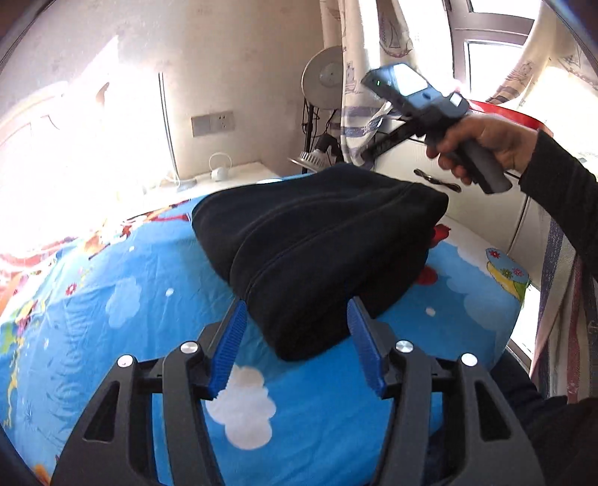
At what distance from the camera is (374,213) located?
0.822 ft

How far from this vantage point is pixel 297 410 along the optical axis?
14.6 centimetres

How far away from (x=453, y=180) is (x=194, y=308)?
19.15 inches

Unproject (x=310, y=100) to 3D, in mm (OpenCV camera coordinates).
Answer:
(44, -526, 711)

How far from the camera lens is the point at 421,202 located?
263 mm

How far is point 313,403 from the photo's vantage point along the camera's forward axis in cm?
15.1

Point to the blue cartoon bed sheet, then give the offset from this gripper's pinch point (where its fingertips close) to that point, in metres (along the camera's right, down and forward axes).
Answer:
(112, 299), offset (-0.262, 0.041, 0.112)

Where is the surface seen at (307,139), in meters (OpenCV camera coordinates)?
(0.036, -0.424, 0.846)

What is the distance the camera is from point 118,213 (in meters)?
0.609

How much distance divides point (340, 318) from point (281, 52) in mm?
1026

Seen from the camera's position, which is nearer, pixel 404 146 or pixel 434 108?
pixel 434 108

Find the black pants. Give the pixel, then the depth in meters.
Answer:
[318,254], 0.210 meters

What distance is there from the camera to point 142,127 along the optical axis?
0.660 meters

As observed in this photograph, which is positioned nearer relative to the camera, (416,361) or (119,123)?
(416,361)

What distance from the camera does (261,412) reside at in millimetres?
145

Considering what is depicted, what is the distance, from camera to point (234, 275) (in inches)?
8.91

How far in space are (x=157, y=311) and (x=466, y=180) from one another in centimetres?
39.8

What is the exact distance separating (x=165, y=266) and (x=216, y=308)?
0.430 ft

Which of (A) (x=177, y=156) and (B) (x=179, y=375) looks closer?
(B) (x=179, y=375)
